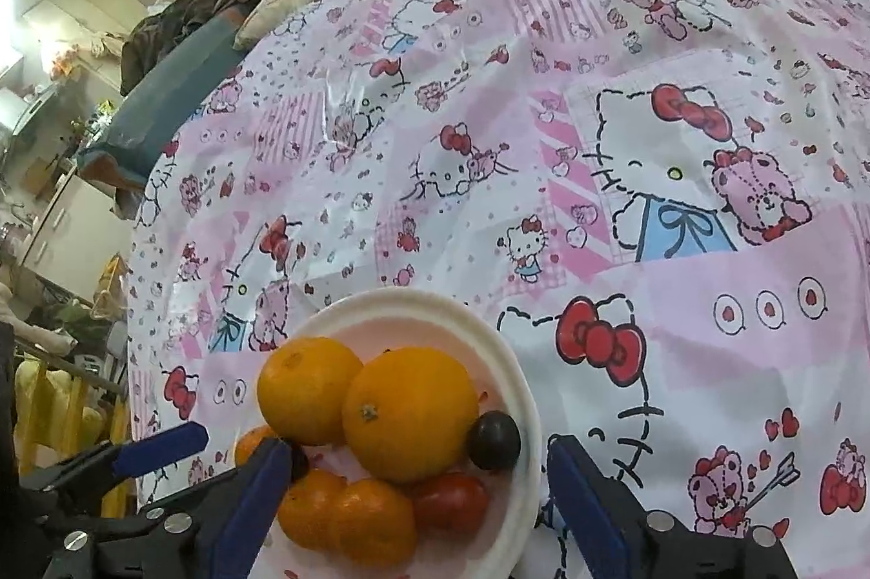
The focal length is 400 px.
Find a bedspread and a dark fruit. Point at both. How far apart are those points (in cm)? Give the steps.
Bedspread: at (687, 133), depth ≈ 16.2 cm
Dark fruit: at (493, 439), depth ≈ 15.2 cm
Gap in the image plane ≈ 19.4 cm
Depth gap = 16.2 - 15.2 = 1.0 cm
Total distance = sqrt(gap in the image plane^2 + depth gap^2) = sqrt(19.4^2 + 1.0^2) = 19.4 cm
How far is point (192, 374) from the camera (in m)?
0.304
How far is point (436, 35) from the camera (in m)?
0.302
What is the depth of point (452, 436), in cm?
15.9
